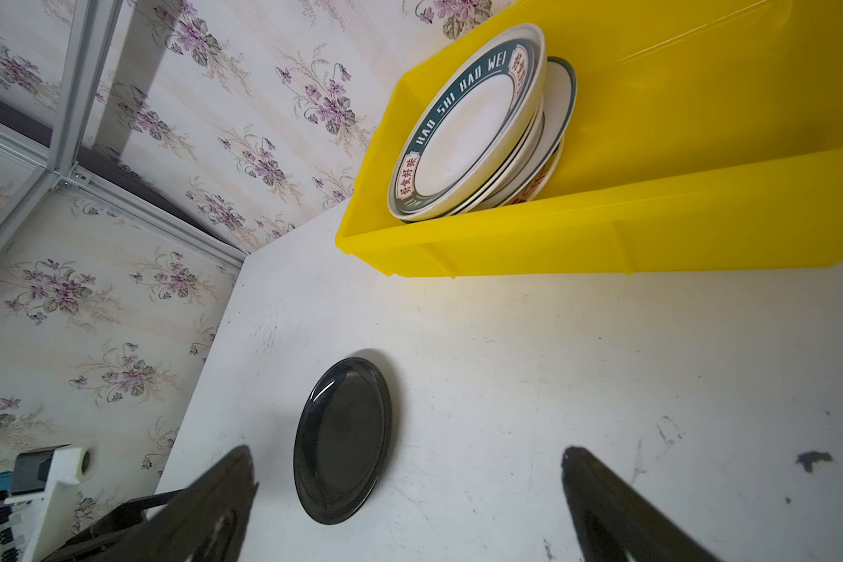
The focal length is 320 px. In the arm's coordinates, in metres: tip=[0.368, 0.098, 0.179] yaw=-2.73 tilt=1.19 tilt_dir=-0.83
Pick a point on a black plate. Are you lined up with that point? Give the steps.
Black plate: at (344, 440)
Where the gripper would land if lowered vertically: (571, 490)
Offset right in the image ~ -0.217 m
Offset up in the image ~ 0.052 m
Image right, in the arm's axes = (cos(yaw), sin(yaw)) = (cos(-2.73), sin(-2.73)) = (-0.916, -0.400)
Image up, in the arm's axes = (-sin(yaw), cos(yaw)) = (0.400, -0.916)
Move = offset right * image right + offset up * image up = -0.217 * (-0.916, -0.400) + 0.052 * (0.400, -0.916) = (0.220, 0.039) m
Target = tip + move = (0.368, 0.098) + (0.220, 0.039) = (0.588, 0.137) m
Length of the move = sqrt(0.220**2 + 0.039**2) = 0.223 m
Lined up (within 0.02 m)? 0.223 >= 0.02, so no
